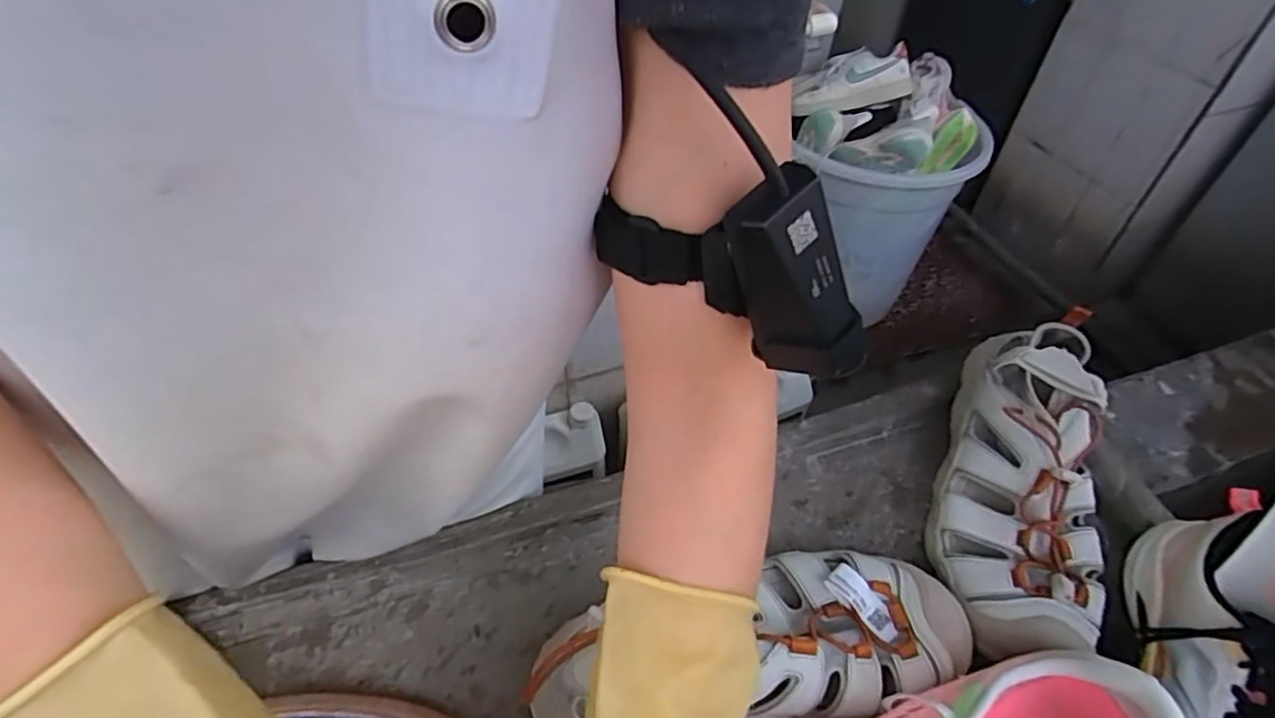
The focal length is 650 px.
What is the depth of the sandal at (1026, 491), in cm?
50.7
